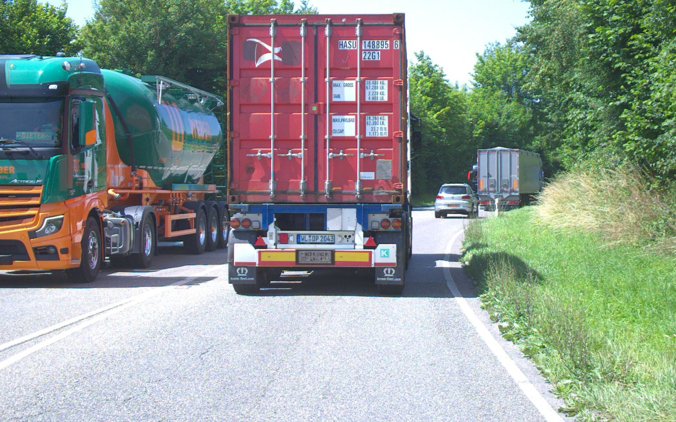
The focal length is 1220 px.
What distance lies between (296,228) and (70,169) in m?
4.06

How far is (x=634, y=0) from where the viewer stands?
22069 millimetres

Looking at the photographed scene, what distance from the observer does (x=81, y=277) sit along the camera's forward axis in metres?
19.8

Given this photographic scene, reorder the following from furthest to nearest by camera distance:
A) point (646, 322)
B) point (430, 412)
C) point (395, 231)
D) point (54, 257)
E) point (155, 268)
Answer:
point (155, 268), point (54, 257), point (395, 231), point (646, 322), point (430, 412)

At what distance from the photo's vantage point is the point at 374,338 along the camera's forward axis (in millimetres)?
11966

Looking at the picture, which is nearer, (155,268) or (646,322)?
(646,322)

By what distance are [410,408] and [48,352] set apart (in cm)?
404

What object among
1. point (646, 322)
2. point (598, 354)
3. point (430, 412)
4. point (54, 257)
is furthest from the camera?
point (54, 257)

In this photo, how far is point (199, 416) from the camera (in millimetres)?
7965

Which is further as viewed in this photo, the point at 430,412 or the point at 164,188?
the point at 164,188

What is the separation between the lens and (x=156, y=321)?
13.3m

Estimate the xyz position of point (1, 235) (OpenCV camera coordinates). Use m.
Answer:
(-5.19, 0.38, 18.78)

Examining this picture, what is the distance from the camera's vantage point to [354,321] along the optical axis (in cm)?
1346

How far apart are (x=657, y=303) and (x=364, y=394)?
588cm

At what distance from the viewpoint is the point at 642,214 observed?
797 inches

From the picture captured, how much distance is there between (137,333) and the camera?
40.5 ft

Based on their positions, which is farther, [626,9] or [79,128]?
[626,9]

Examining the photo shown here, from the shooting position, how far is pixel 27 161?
1872 cm

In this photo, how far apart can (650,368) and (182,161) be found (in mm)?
17523

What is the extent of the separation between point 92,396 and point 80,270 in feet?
44.3

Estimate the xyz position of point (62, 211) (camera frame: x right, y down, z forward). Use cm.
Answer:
(-423, 0, 1869)

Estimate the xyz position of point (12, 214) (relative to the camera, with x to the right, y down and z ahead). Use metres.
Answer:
(-5.02, 0.06, 18.72)

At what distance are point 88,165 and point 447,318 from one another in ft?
23.9
